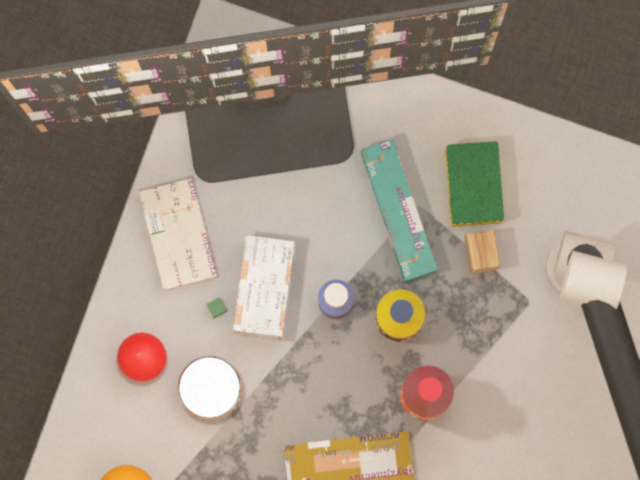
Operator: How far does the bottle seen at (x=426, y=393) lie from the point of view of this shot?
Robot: 2.78 m
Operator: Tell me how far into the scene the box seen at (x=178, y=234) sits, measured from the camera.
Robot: 2.96 m
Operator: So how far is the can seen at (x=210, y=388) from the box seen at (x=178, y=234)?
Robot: 0.21 m
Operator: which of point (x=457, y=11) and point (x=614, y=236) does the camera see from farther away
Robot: point (x=614, y=236)
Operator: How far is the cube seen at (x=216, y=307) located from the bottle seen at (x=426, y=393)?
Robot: 0.34 m
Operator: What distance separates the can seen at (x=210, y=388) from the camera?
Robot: 2.92 m
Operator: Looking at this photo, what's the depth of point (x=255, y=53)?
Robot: 2.58 m
